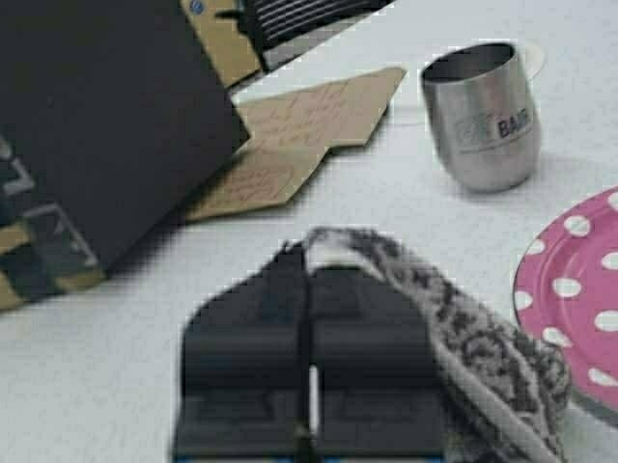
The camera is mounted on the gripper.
**Give an estimate of the overall length of the silver steel cup at pixel (484, 121). Use metres. Number only.**
0.118

**Planning a pinch grasp on the silver steel cup at pixel (484, 121): how wide is it? Use metres. Number only.**
0.078

**Report the depth value at the silver steel cup at pixel (484, 121). Use metres. Number only.**
0.447

